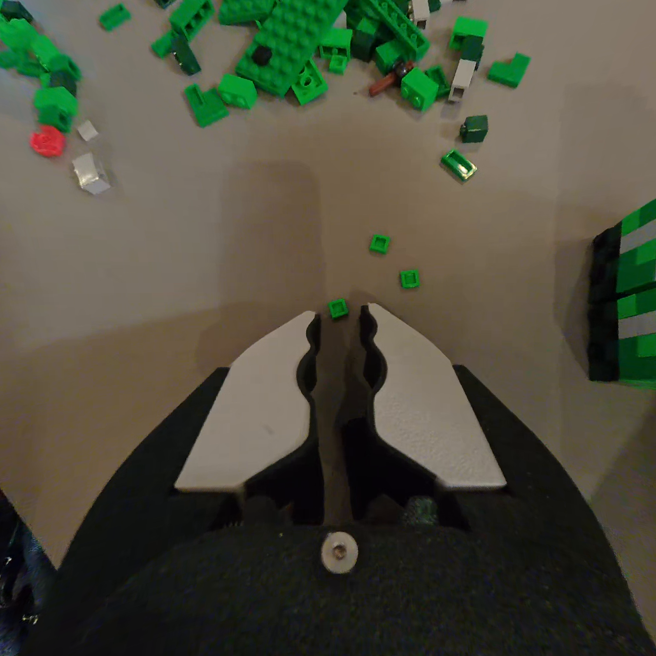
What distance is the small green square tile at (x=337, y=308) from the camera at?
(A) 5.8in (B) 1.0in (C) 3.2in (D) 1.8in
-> (A)
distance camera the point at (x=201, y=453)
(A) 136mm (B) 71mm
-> (B)
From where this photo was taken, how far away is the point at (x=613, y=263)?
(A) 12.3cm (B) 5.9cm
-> (A)
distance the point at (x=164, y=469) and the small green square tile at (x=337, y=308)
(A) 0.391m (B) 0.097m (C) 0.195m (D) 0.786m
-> (B)
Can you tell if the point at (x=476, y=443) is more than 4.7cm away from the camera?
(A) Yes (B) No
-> (A)
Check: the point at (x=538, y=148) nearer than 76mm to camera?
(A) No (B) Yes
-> (A)
